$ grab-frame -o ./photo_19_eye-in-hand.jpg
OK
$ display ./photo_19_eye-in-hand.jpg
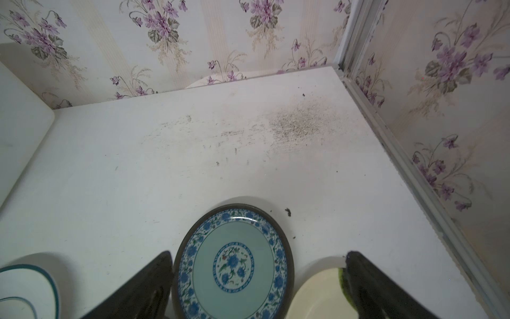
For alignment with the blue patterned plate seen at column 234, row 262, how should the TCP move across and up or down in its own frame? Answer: left by 3.0 centimeters; down by 13.5 centimeters
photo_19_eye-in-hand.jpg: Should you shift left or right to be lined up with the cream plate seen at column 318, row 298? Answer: right
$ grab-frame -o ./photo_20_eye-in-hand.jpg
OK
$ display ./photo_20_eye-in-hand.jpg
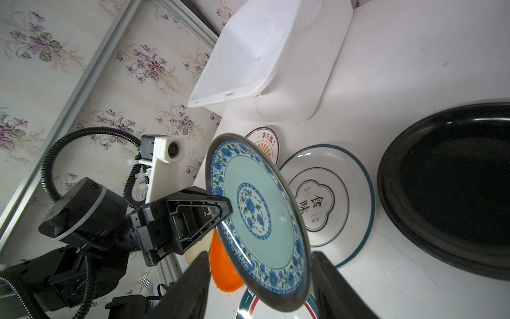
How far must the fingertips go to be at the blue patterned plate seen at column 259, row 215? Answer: 7.5 centimeters
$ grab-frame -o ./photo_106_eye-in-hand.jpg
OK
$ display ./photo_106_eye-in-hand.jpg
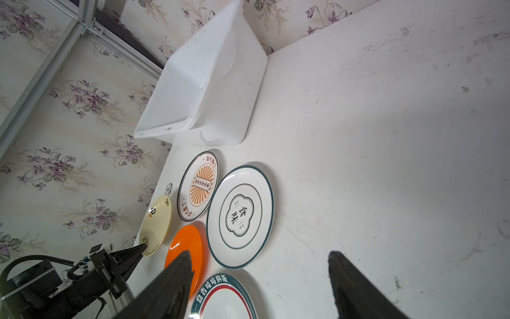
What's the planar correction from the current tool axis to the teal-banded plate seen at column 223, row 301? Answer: left by 5.9 centimeters; down by 26.7 centimeters
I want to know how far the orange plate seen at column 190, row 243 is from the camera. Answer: 42.2 centimeters
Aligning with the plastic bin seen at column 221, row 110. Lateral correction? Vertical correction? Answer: left by 7.2 centimeters; up by 0.4 centimeters
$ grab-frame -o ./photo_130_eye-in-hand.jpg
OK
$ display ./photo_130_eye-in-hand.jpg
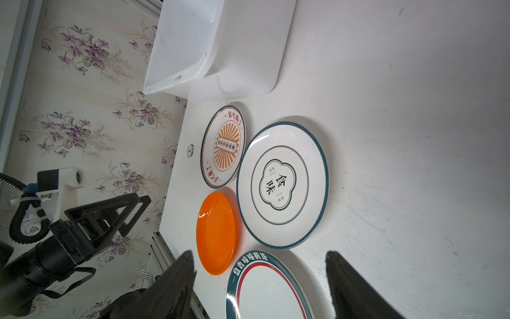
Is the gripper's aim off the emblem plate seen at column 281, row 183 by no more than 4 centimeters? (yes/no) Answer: no
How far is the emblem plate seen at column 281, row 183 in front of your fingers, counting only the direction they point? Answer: 17.4 centimeters
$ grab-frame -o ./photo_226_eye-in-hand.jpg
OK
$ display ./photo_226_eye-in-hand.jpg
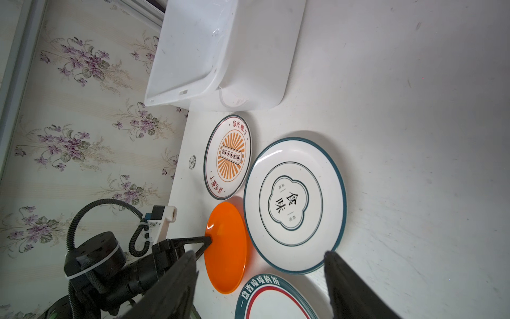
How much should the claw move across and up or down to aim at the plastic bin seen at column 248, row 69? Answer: left by 1.0 centimeters; up by 7.9 centimeters
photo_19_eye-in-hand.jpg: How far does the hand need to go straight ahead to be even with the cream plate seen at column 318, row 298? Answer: 5.9 centimeters
